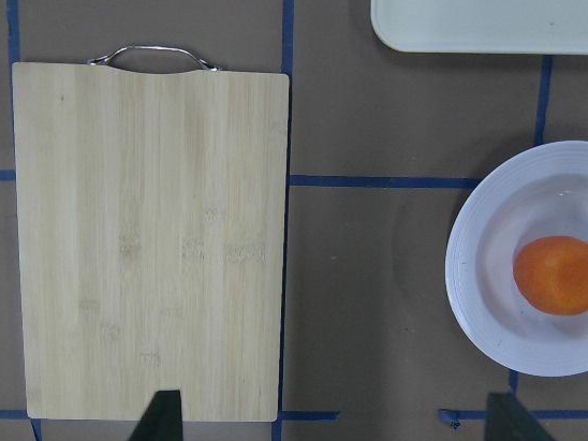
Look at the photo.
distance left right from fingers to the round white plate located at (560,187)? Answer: Best guess: 239 mm to the right.
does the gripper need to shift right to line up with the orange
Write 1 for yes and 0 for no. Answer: 1
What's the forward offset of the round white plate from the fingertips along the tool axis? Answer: Looks like 308 mm.
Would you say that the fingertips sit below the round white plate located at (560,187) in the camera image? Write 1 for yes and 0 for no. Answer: 1.
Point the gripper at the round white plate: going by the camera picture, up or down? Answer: Go up to aim at the round white plate.
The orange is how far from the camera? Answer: It's 434 mm away.
